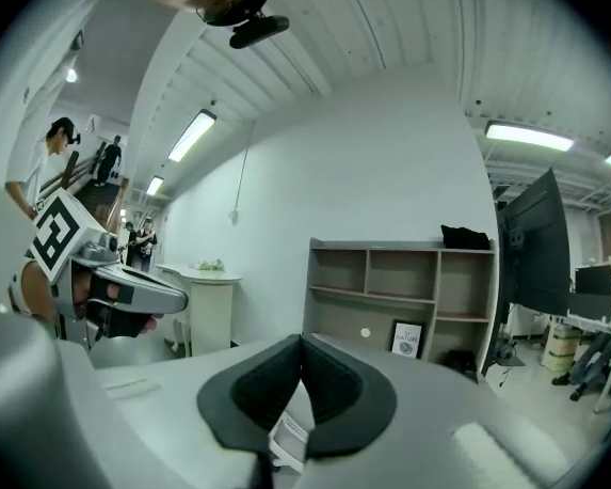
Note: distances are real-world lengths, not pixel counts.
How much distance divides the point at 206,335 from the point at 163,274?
2.697ft

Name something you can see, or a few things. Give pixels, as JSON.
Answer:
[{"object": "white chair", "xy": [288, 435]}]

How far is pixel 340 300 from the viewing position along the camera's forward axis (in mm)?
868

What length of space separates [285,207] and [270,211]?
15.4 cm

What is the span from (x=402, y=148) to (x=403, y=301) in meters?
0.856

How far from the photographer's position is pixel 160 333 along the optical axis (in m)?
1.228

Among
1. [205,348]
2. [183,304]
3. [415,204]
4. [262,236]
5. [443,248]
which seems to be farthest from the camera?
[262,236]

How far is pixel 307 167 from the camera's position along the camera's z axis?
3.784ft

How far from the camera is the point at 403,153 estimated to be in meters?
0.801

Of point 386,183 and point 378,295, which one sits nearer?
point 378,295

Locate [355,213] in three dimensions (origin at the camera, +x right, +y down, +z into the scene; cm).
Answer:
(29.1, -18.4, 91.3)

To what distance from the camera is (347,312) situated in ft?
2.749

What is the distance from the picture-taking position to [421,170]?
740 millimetres

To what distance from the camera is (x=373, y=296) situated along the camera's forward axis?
694 mm

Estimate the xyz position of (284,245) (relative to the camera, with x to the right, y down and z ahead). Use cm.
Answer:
(-15.4, 0.3, 115.3)

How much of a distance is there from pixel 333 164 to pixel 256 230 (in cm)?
79.7

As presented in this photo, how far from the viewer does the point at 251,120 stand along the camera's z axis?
1.780 m

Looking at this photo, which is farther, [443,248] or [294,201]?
[294,201]
